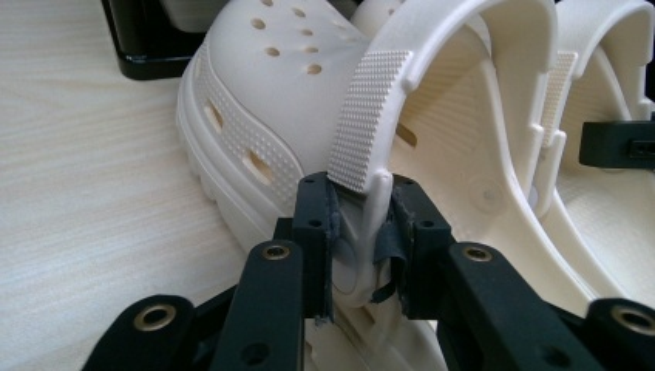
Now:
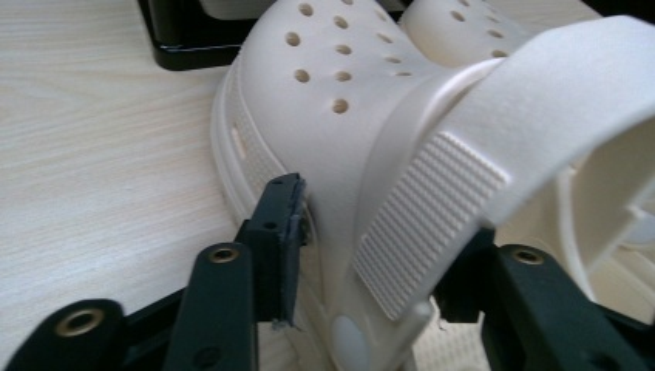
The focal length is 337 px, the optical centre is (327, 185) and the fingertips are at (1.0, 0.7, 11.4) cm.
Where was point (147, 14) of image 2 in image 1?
[112, 26]
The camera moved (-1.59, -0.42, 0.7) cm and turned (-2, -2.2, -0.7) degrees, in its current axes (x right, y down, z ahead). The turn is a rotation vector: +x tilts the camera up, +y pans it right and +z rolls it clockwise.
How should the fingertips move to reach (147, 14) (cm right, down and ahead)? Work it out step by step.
Same point in image 1: (112, 26)
Lens distortion: small
Without the rotation = (112, 26) rotated by (2, 2.2, 0.7) degrees = (128, 13)
Disparity in x = 128 - 147 = -19 px
Pixels from centre = 128 - 327 = -199 px
Depth = (focal length × move right - pixels from centre × move ahead) / disparity = (337 × (-1.59) - (-199) × 0.7) / (-19) = (-535.83 - (-139.3)) / (-19) = -396.53 / (-19) = 20.9 cm
Right of the camera ≈ -11.3 cm
Down from the camera ≈ -10.7 cm
From the fingertips = (right, down, depth) - fingertips = (-11.3, -10.7, 20.9) - (1.0, 0.7, 11.4) = (-12.3, -11.4, 9.5) cm
Between the fingers? no
